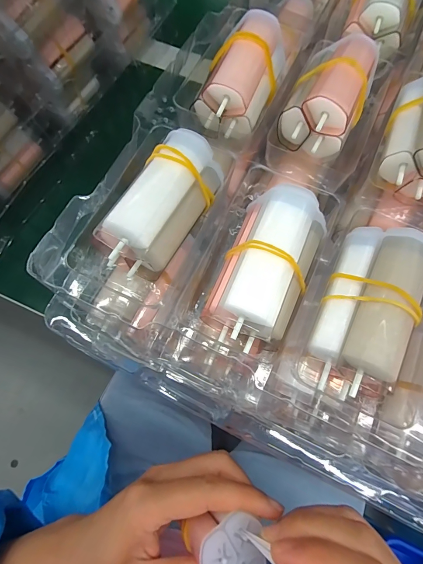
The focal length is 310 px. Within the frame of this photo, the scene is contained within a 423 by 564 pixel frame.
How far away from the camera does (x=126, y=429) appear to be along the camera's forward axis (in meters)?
0.367

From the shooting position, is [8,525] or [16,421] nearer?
[8,525]

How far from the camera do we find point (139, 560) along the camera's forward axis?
17.4 cm

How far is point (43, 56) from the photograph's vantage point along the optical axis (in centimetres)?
25.4

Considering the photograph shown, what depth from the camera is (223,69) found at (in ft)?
0.503

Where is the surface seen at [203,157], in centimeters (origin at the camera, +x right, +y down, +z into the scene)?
(-0.4, -5.8, 14.3)

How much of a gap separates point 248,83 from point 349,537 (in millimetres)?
221

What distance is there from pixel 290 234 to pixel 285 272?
0.016 m

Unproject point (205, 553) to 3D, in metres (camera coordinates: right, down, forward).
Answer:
(-0.003, 0.138, 0.156)

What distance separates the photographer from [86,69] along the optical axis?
30.2cm

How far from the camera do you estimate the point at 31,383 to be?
823 millimetres

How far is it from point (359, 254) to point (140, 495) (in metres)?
0.173

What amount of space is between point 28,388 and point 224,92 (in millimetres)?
908

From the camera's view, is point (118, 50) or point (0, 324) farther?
point (0, 324)

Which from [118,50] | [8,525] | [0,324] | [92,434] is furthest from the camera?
[0,324]

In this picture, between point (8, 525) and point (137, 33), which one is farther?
point (137, 33)

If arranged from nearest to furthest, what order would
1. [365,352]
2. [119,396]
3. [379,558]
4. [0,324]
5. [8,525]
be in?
[365,352], [379,558], [8,525], [119,396], [0,324]

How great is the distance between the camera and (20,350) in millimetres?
811

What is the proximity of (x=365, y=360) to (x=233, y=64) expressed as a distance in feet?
0.496

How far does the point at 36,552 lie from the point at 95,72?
1.316ft

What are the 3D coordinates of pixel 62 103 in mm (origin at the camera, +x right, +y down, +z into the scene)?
(-140, -168, 289)

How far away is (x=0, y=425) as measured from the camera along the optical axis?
2.557ft

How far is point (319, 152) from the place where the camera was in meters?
0.162
